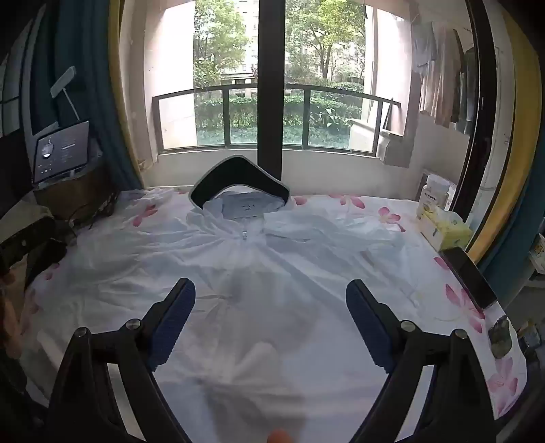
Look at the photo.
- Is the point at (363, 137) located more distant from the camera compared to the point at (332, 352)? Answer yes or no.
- yes
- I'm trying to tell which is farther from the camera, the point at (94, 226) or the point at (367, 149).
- the point at (367, 149)
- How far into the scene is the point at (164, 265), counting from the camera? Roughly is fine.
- about 32 cm
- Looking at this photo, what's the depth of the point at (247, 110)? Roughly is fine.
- about 171 cm
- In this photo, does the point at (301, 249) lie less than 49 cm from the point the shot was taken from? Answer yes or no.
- yes
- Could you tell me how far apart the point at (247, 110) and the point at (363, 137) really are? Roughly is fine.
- about 116 cm
